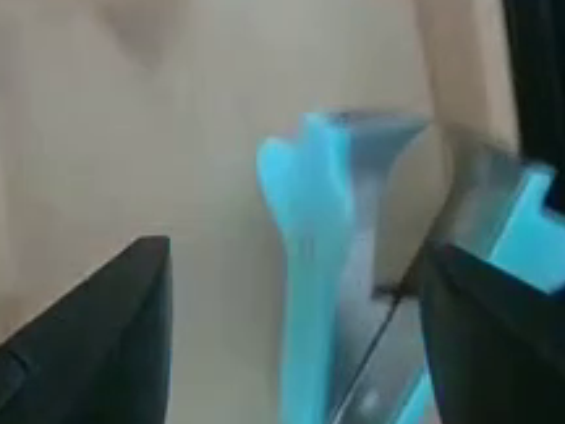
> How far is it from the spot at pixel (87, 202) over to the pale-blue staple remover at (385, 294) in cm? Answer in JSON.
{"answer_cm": 5.4}
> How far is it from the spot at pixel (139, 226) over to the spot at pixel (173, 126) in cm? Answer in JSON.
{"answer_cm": 1.7}
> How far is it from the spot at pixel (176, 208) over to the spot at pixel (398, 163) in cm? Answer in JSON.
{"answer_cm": 4.4}
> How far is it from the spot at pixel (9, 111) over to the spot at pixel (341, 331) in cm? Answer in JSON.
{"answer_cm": 6.3}
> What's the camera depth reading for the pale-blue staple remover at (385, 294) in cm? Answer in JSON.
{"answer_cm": 14.9}
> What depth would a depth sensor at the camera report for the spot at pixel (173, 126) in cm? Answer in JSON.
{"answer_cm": 13.4}
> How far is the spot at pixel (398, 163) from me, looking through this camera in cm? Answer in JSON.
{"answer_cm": 15.5}
